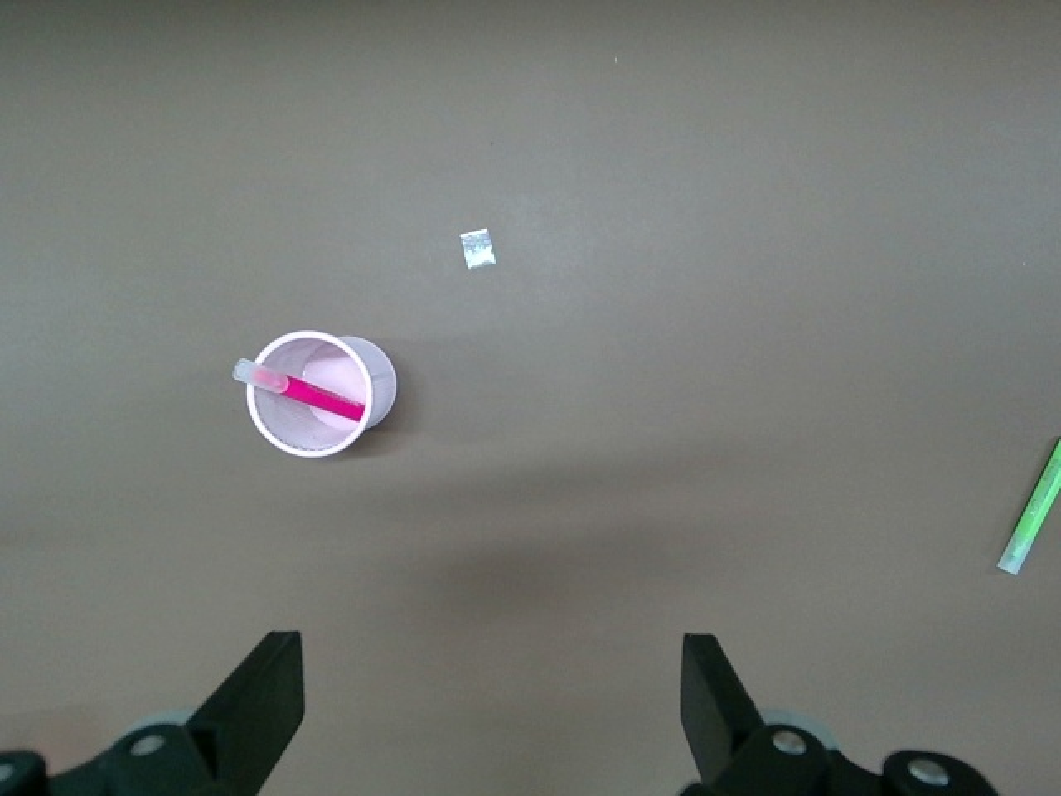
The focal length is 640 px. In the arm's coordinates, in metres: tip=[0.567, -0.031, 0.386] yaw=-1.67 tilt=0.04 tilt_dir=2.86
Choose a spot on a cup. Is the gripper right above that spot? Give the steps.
Cup: pixel (300, 438)
Going straight down, the gripper lands at: (527, 421)
Error right in the image ≈ -0.167 m
Error up in the image ≈ 0.001 m
Image right, in the arm's axes = (cos(yaw), sin(yaw)) = (cos(-1.67), sin(-1.67)) = (-0.099, -0.995)
Image up, in the arm's axes = (-sin(yaw), cos(yaw)) = (0.995, -0.099)
Move = error right × image right + error up × image up = -0.167 × (-0.099, -0.995) + 0.001 × (0.995, -0.099) = (0.018, 0.166) m
New position = tip + move = (0.567, -0.031) + (0.018, 0.166) = (0.585, 0.135) m
Distance to move = √(0.018² + 0.166²) = 0.167 m
Lined up (within 0.02 m)? 0.167 ≥ 0.02, so no
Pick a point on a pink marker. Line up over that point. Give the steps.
Pink marker: pixel (249, 372)
Going straight down, the gripper lands at: (527, 421)
Error right in the image ≈ -0.185 m
Error up in the image ≈ 0.054 m
Image right, in the arm's axes = (cos(yaw), sin(yaw)) = (cos(-1.67), sin(-1.67)) = (-0.099, -0.995)
Image up, in the arm's axes = (-sin(yaw), cos(yaw)) = (0.995, -0.099)
Move = error right × image right + error up × image up = -0.185 × (-0.099, -0.995) + 0.054 × (0.995, -0.099) = (0.072, 0.179) m
New position = tip + move = (0.567, -0.031) + (0.072, 0.179) = (0.639, 0.148) m
Distance to move = √(0.072² + 0.179²) = 0.193 m
Already lined up (within 0.02 m)? 0.193 ≥ 0.02, so no
